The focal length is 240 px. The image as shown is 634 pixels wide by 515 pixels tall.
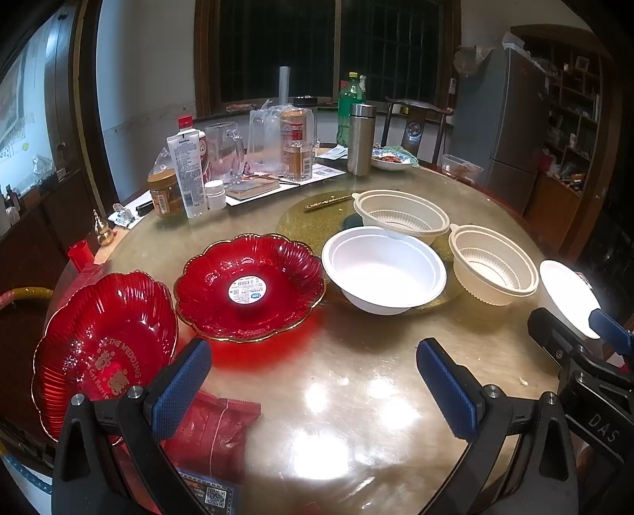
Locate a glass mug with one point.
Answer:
[225, 148]

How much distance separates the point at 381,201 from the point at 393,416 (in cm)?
32.6

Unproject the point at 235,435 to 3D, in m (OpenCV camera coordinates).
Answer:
(-0.066, 0.139, 0.161)

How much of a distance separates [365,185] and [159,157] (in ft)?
2.007

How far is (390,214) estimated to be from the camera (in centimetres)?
39.9

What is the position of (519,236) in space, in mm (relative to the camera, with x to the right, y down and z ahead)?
(530, -82, 463)

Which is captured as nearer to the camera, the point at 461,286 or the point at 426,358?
the point at 426,358

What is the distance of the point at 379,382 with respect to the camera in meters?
0.223

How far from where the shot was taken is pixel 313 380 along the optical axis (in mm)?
225

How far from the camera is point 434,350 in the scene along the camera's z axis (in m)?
0.093

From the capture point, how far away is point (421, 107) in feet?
3.697

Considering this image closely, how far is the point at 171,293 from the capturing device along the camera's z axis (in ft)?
0.980

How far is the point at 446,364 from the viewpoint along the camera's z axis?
0.082m

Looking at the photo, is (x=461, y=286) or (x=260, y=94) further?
(x=260, y=94)

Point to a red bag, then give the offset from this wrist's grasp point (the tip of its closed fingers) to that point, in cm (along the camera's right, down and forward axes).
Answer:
(214, 432), offset (-8.5, 10.5, 3.1)

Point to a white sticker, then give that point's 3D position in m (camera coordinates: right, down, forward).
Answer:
[249,287], at (-0.074, 0.022, 0.273)

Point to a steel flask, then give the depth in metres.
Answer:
(359,138), 0.537 metres

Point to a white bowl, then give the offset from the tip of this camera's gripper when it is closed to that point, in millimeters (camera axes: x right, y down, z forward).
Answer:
(384, 269), offset (86, -33, 163)

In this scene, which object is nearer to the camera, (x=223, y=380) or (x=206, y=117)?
(x=223, y=380)

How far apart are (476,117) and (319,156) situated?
136.8 cm

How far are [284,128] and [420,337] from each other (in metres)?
0.492

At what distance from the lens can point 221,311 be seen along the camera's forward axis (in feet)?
0.834
